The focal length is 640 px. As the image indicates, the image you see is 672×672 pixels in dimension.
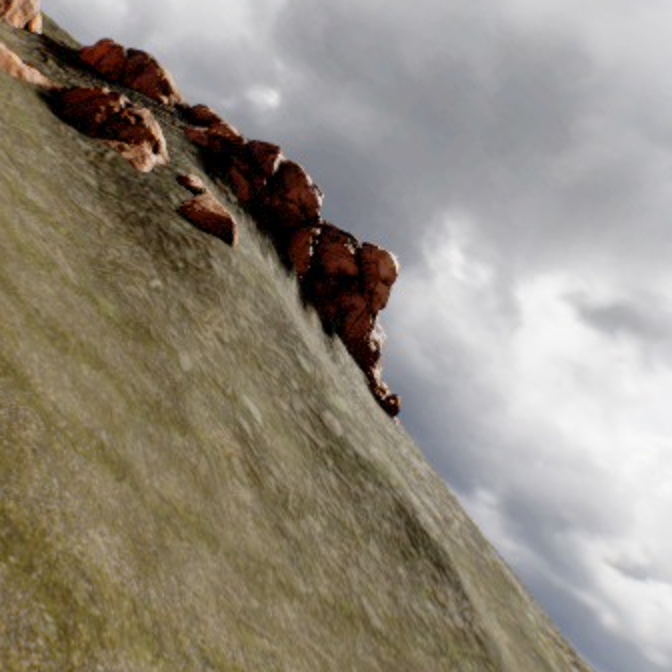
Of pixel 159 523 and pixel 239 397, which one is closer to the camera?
pixel 159 523

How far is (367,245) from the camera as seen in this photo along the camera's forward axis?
4988 cm

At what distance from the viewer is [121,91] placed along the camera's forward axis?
38.3 metres

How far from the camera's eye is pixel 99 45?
43152 mm

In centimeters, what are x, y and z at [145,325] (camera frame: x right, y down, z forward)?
(-552, -44, 1826)

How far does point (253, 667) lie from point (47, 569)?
17.8 feet

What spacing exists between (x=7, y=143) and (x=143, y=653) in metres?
16.9

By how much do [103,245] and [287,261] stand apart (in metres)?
19.6

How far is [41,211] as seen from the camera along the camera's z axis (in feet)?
58.0

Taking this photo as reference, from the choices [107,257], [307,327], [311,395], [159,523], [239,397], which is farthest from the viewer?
[307,327]

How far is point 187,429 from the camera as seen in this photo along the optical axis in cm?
1615

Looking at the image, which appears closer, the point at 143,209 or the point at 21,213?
the point at 21,213

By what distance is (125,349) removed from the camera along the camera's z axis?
634 inches

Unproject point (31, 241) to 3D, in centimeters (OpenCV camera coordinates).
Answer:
(-756, -241, 1526)

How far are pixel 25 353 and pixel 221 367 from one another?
10.6 metres

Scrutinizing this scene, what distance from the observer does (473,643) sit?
2303cm

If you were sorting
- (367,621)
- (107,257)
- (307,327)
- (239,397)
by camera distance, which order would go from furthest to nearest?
(307,327)
(239,397)
(107,257)
(367,621)

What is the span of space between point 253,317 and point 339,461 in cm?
665

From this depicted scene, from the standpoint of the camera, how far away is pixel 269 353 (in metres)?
26.0

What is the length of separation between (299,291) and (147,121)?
1405cm

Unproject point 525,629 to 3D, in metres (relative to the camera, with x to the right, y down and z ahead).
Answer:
(9.03, 13.79, 34.44)

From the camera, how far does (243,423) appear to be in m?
19.9

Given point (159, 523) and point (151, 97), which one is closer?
point (159, 523)
